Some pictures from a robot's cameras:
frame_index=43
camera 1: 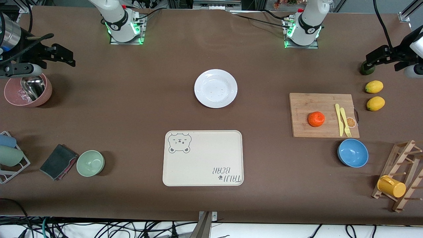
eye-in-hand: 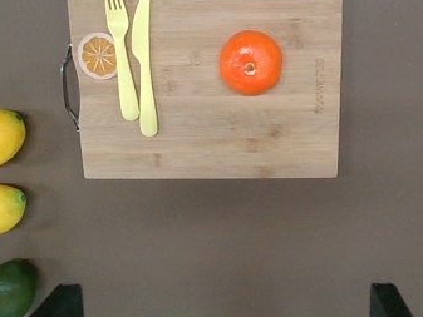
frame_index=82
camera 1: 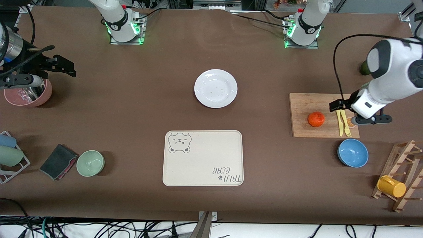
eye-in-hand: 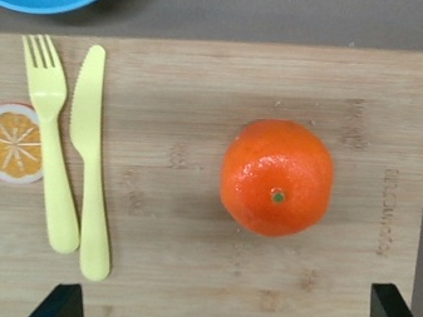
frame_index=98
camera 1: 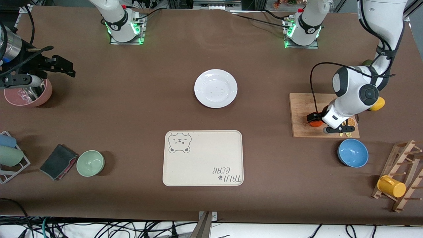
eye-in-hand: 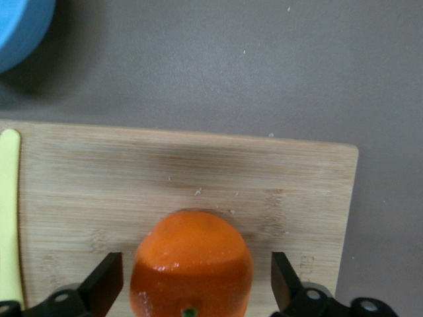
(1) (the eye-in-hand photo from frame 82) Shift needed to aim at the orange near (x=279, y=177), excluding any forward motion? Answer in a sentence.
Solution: The end effector points straight at the orange near (x=279, y=177) after shifting 0.022 metres right and 0.010 metres up.
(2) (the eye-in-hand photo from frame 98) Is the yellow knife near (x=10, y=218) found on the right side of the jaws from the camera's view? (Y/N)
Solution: N
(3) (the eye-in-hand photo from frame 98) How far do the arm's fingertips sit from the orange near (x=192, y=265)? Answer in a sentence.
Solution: The distance separating the orange near (x=192, y=265) from the fingertips is 0.033 metres.
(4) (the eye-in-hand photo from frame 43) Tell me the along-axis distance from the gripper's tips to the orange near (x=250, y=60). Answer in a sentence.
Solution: Looking down the gripper's axis, the fingertips are behind the orange near (x=250, y=60) by 0.390 metres.
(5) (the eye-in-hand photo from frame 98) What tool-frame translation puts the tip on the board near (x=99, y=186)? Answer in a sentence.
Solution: The arm brings its fingertips to the board near (x=99, y=186) by translating the gripper 0.068 metres left, 0.044 metres up and 0.015 metres forward.
